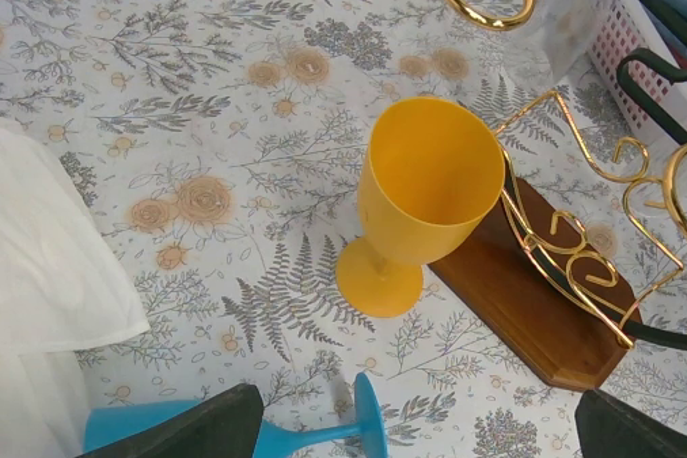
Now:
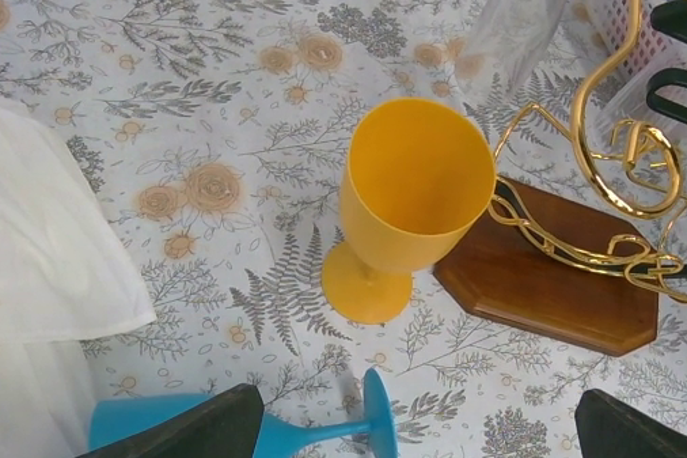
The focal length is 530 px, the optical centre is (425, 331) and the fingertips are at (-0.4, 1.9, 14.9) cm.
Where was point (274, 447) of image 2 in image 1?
[268, 452]
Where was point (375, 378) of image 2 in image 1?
[365, 383]
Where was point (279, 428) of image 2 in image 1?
[271, 433]
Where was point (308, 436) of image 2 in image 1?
[301, 441]
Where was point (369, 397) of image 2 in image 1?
[360, 401]
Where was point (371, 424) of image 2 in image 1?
[361, 428]
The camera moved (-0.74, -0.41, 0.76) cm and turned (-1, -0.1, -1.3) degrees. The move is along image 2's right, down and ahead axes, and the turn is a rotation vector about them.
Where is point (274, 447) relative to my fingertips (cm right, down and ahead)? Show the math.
Match in image 1: (268, 452)
Lens distortion: small
Without the rotation = (268, 452) rotated by (1, 0.1, 1.3) degrees = (267, 439)
Parallax in y = 439 - 447 = -8 px, too small to triangulate
Depth: about 32.5 cm
Right of the camera = (x - centre x) * depth / focal length = (274 - 425) * 32.5 / 530 = -9.3 cm
Down from the camera = (y - centre y) * depth / focal length = (447 - 331) * 32.5 / 530 = 7.1 cm
Offset = (right, down, depth) - fingertips = (-9.3, 7.1, 32.5) - (-0.4, 1.9, 14.9) = (-8.9, 5.2, 17.6) cm
Between the fingers? no
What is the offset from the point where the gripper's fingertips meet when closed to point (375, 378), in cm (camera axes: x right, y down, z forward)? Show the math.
Match in image 1: (365, 383)
Lens distortion: small
Without the rotation = (365, 383) rotated by (1, 0.1, 1.3) degrees = (365, 372)
Parallax in x = 365 - 375 = -10 px
Pixels from centre = 365 - 425 = -60 px
Depth = (focal length * move right - pixels from centre * move ahead) / parallax = (530 * (-0.74) - (-60) * 0.76) / (-10) = (-392.2 - (-45.6)) / (-10) = -346.6 / (-10) = 34.7 cm
Right of the camera = (x - centre x) * depth / focal length = (375 - 425) * 34.7 / 530 = -3.3 cm
Down from the camera = (y - centre y) * depth / focal length = (378 - 331) * 34.7 / 530 = 3.1 cm
Offset = (right, down, depth) - fingertips = (-3.3, 3.1, 34.7) - (-0.4, 1.9, 14.9) = (-2.9, 1.2, 19.8) cm
Between the fingers? no
